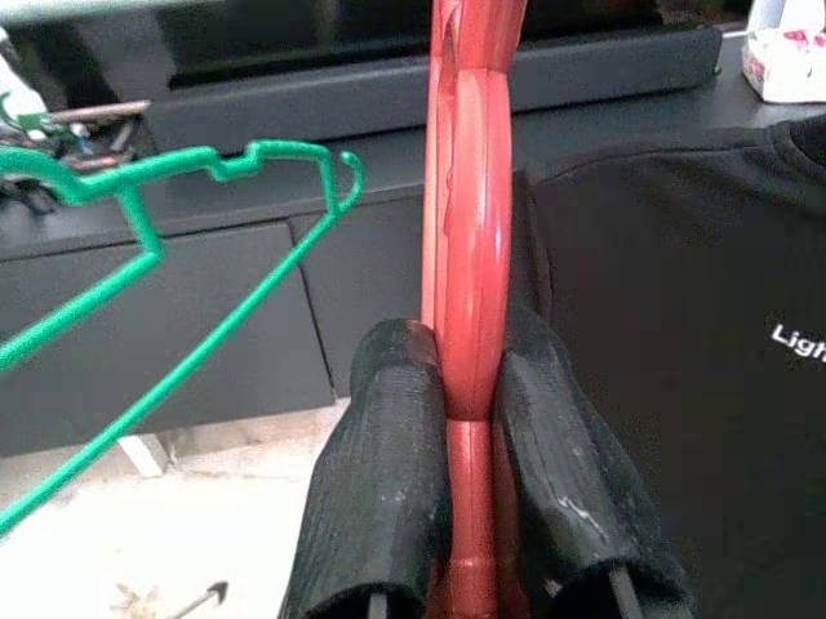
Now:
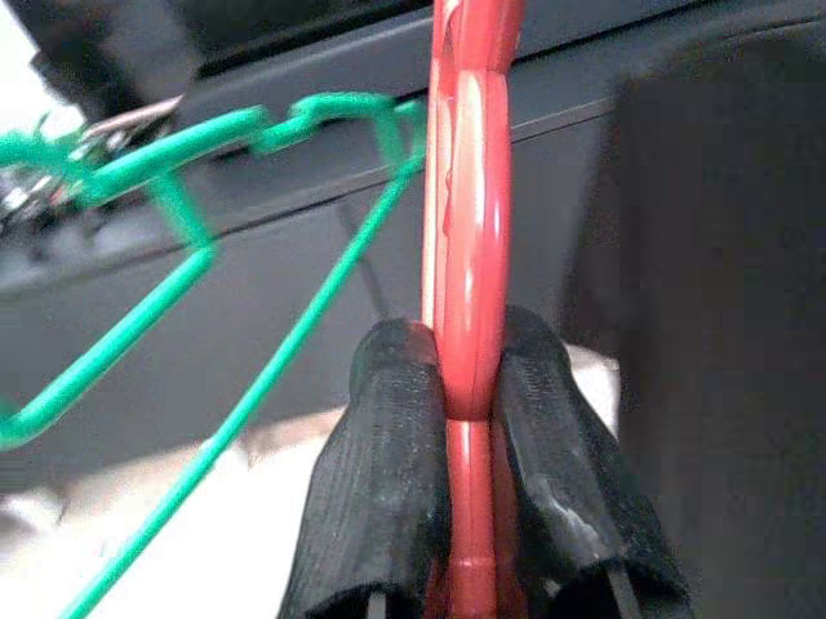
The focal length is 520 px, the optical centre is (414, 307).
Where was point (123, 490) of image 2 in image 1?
[24, 481]
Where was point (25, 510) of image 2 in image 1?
out of view
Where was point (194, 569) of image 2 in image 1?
[90, 567]
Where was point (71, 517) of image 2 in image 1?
out of view
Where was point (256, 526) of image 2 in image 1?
[163, 528]
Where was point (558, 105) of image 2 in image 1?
hidden
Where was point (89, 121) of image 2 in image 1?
[52, 107]
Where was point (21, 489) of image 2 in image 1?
out of view
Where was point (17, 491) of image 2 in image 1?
out of view
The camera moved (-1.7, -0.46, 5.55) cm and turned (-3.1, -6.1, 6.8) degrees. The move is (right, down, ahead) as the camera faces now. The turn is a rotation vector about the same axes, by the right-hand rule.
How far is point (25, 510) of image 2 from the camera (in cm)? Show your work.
Match in image 1: out of view, so can't triangulate
Depth by eye ≈ 96.8 cm
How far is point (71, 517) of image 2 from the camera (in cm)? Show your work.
Match in image 1: out of view, so can't triangulate
Depth by eye ≈ 100.3 cm
